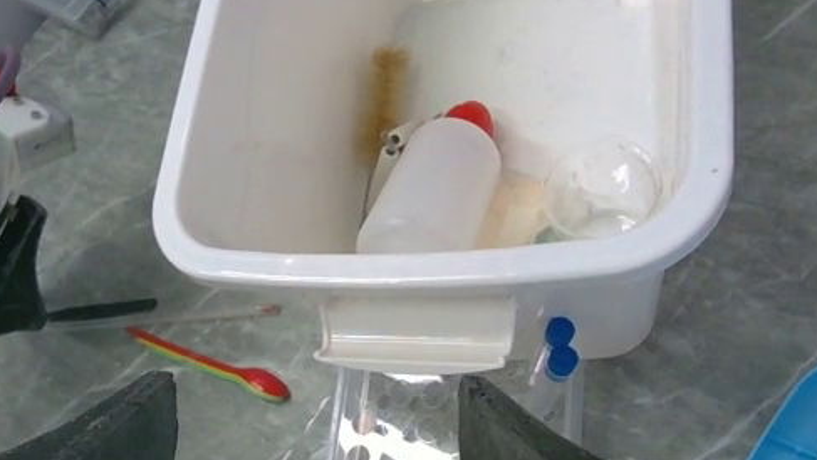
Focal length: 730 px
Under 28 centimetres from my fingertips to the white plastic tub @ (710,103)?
yes
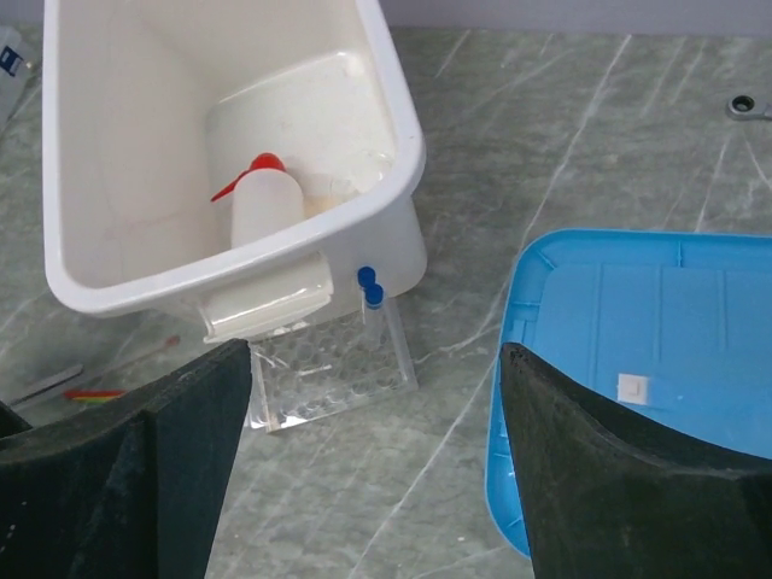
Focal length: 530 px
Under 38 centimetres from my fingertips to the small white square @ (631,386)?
yes
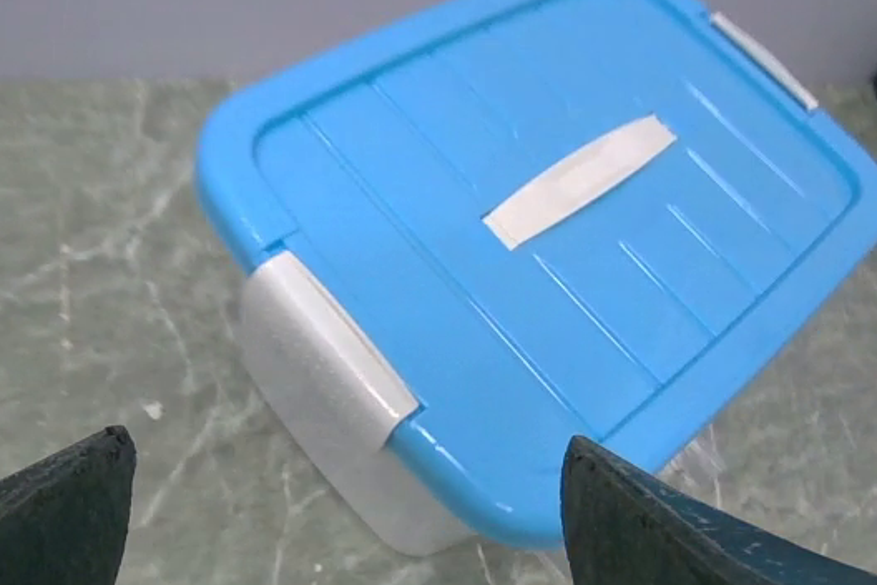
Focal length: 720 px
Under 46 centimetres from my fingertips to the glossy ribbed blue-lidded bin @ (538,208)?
yes
